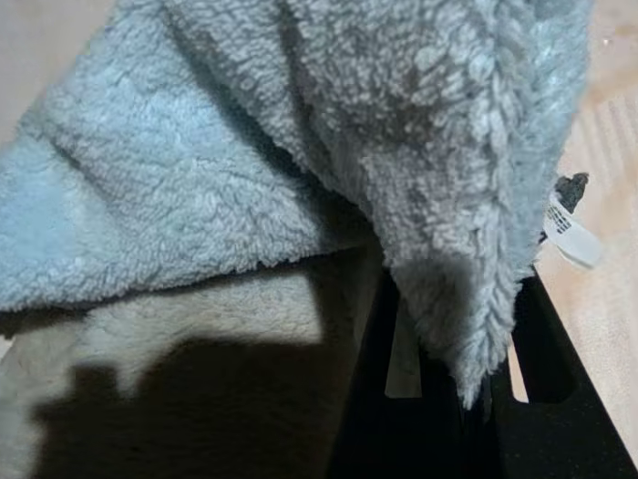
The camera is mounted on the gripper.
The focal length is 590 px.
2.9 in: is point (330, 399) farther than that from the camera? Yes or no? Yes
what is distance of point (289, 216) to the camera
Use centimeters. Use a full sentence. The z-distance from the camera to point (289, 216) is 15.1 cm.
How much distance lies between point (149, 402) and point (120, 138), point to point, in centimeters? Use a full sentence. The segment joining point (149, 402) and point (120, 138) has a length of 6.8 cm.
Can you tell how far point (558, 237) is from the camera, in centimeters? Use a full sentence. In camera coordinates, point (558, 237) has a depth of 19.7 cm.
